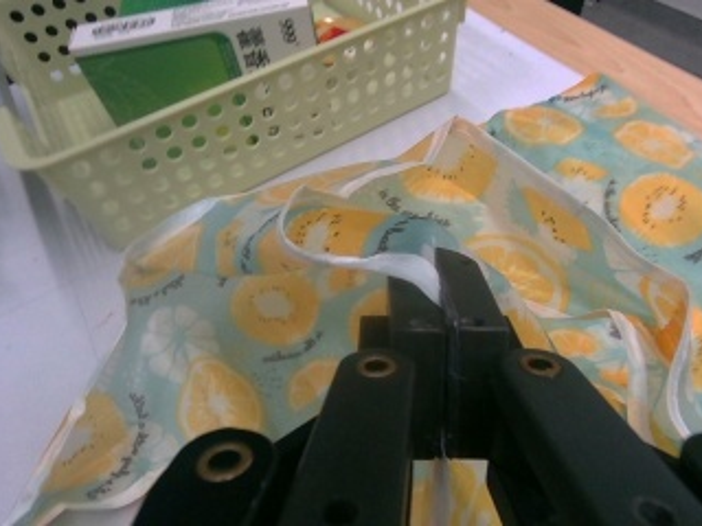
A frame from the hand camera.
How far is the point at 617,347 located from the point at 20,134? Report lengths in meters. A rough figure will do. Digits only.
0.33

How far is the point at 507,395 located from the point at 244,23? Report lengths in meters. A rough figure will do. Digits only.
0.28

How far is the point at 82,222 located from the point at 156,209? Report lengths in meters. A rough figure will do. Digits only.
0.07

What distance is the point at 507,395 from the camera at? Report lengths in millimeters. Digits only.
67

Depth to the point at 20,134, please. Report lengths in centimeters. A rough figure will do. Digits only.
26

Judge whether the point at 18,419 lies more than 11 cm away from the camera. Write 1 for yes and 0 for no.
1

